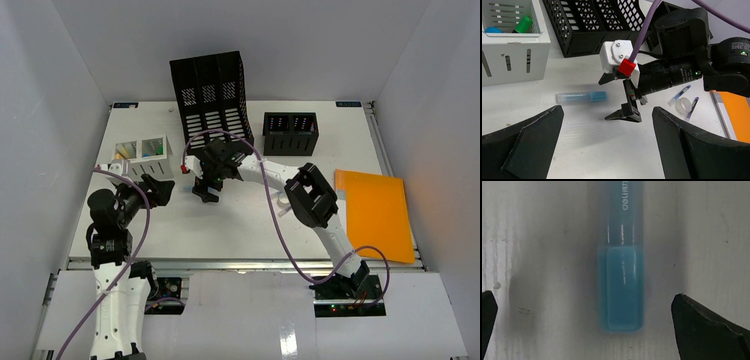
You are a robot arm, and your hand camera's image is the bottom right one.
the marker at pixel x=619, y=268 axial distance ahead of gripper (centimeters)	1.3
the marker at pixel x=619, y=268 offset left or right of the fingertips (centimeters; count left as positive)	-1.7
